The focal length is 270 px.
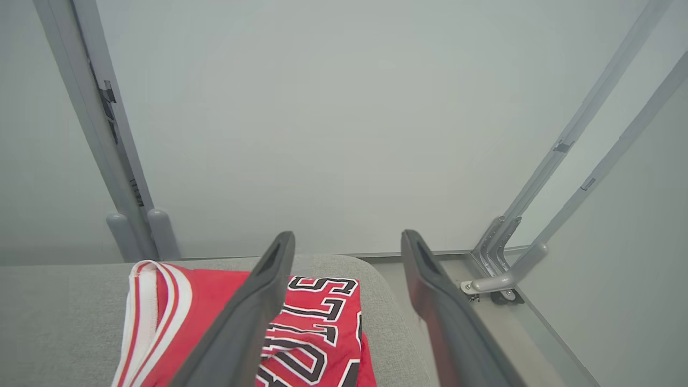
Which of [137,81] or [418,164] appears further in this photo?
[418,164]

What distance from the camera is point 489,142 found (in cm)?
68.7

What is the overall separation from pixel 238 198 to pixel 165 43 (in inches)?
13.30

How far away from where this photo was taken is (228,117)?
0.502 meters

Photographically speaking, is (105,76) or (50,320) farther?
(105,76)

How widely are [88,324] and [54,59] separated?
394 mm

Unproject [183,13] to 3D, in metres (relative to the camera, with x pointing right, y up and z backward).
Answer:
(-0.238, 0.268, -0.382)

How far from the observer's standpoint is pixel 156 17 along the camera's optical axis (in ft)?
1.235

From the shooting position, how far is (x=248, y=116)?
51.0 cm

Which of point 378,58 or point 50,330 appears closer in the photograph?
point 50,330

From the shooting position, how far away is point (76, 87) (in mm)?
403

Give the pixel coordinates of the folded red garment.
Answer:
[322,322]

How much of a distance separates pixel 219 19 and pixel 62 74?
259 millimetres

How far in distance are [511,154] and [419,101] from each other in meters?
0.359

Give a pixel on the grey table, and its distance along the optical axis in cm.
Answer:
[65, 322], 25.8 cm

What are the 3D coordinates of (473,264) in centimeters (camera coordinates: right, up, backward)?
(44.8, -24.6, -90.7)

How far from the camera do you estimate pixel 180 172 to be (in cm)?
55.0

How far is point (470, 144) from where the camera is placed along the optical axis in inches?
26.76

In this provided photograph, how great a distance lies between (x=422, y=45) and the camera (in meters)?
0.500
